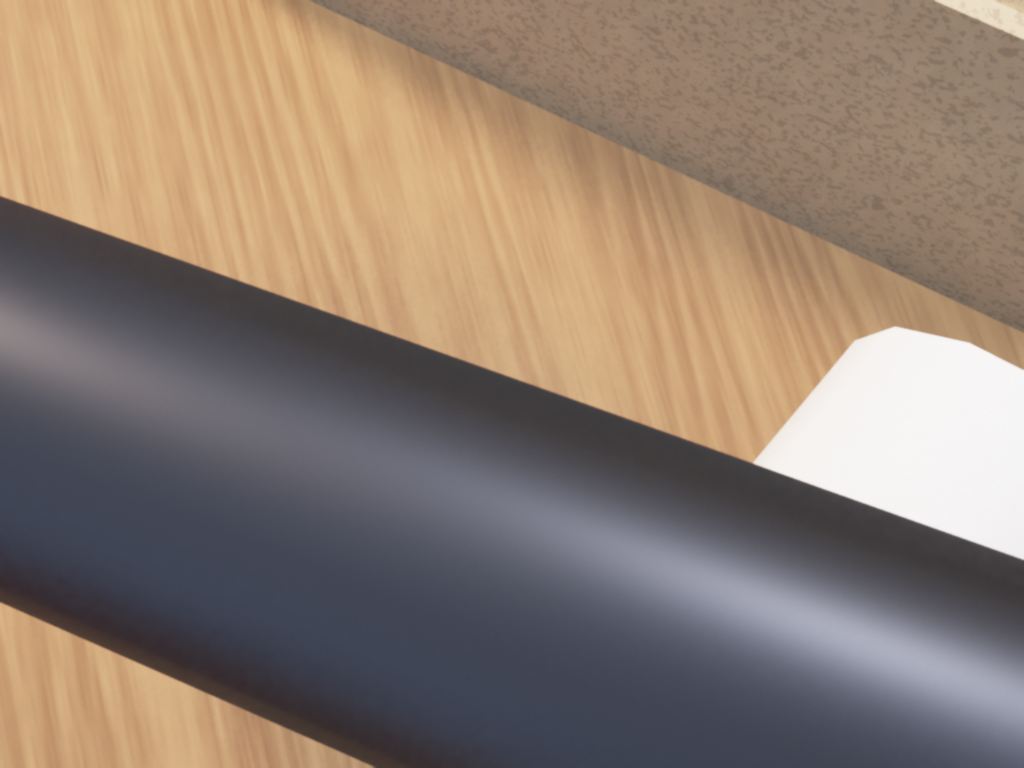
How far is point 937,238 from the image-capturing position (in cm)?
49.3

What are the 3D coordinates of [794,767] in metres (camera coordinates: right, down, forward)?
(0.043, 0.059, 0.214)

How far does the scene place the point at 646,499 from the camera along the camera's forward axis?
0.765 feet

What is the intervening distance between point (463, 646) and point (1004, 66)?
0.25 m

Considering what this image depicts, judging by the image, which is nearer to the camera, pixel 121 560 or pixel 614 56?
pixel 121 560

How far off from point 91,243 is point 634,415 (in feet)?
0.92

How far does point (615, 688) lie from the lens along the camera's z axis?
22.1 cm

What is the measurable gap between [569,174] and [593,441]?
31.6cm

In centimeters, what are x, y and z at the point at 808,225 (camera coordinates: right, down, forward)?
(11.3, -6.1, 53.3)

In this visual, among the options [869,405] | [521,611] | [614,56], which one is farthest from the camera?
[614,56]

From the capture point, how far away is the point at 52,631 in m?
0.50

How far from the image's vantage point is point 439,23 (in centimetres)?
52.9

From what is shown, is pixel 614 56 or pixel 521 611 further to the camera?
pixel 614 56

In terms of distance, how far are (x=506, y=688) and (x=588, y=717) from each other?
0.01 meters

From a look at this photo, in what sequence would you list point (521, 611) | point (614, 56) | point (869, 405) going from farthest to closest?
point (614, 56) → point (869, 405) → point (521, 611)

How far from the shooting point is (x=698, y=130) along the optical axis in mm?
506

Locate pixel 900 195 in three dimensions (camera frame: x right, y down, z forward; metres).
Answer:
(0.133, -0.065, 0.478)

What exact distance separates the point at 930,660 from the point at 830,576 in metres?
0.02

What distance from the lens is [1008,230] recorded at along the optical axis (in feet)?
1.52

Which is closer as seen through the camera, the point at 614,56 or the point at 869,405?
the point at 869,405

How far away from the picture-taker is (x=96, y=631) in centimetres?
26.1

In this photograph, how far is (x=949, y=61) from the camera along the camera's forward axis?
396 mm

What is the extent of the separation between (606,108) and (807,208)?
0.08 m
